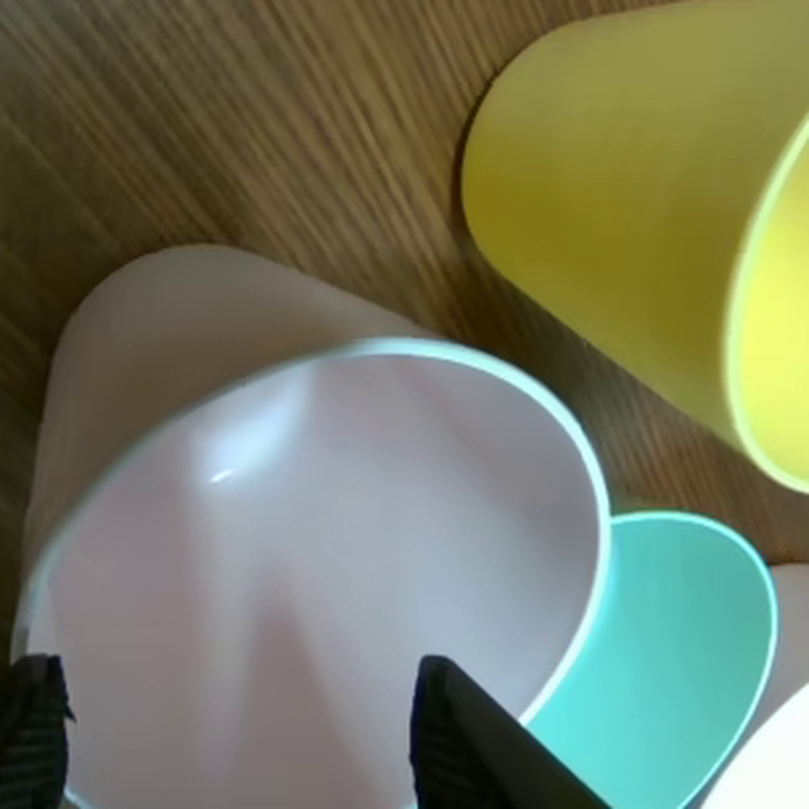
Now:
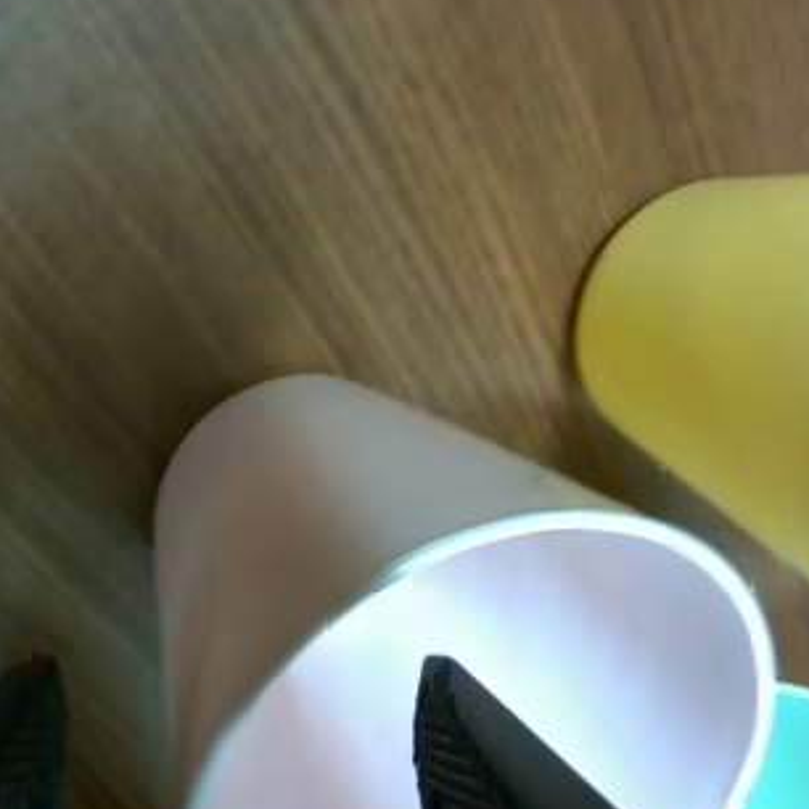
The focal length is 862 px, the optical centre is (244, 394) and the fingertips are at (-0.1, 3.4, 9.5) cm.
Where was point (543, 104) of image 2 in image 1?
out of view
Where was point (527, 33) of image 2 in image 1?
out of view
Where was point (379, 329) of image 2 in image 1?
[261, 196]
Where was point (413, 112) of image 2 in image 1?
out of view
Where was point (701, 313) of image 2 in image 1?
[565, 151]
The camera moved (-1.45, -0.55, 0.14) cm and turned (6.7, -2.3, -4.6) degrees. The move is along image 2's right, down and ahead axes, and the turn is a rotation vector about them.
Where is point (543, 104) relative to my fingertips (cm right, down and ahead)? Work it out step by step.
Match in image 1: out of view, so can't triangulate
Depth ≈ 16.5 cm
Right of the camera = (x - centre x) * depth / focal length = (543 - 244) * 16.5 / 862 = 5.7 cm
Down from the camera = (y - centre y) * depth / focal length = (104 - 394) * 16.5 / 862 = -5.6 cm
Offset = (right, down, depth) - fingertips = (5.7, -5.6, 16.5) - (-0.1, 3.4, 9.5) = (5.8, -9.0, 7.0) cm
Between the fingers? no
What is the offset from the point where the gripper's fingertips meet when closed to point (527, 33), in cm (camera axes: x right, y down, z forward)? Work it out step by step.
Match in image 1: out of view, so can't triangulate
Depth ≈ 16.0 cm
Right of the camera = (x - centre x) * depth / focal length = (527 - 244) * 16.0 / 862 = 5.3 cm
Down from the camera = (y - centre y) * depth / focal length = (33 - 394) * 16.0 / 862 = -6.7 cm
Offset = (right, down, depth) - fingertips = (5.3, -6.7, 16.0) - (-0.1, 3.4, 9.5) = (5.4, -10.1, 6.5) cm
Between the fingers? no
